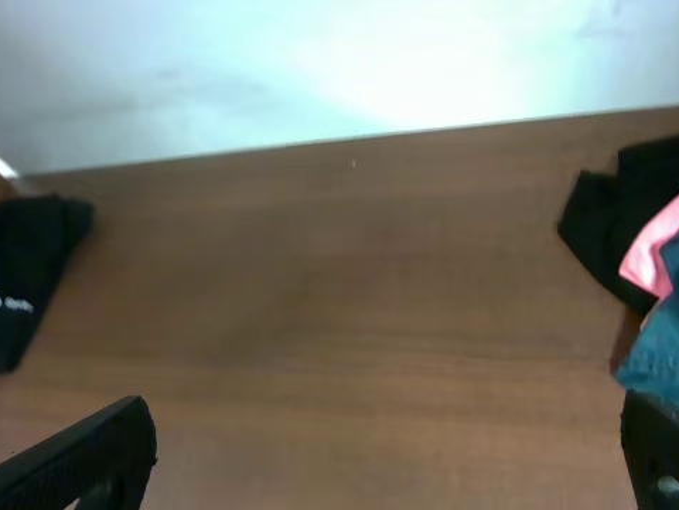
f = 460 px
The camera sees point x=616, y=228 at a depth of 51.0 cm.
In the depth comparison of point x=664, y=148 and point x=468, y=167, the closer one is point x=664, y=148.
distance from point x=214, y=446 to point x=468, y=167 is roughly 51.9 cm
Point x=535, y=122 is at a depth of 70.9 cm.
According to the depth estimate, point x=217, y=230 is 77.5 cm from the camera.
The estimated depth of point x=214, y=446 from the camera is 54.9 cm.
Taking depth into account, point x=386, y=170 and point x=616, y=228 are 35.3 cm apart.
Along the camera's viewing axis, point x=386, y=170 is 74.2 cm out.
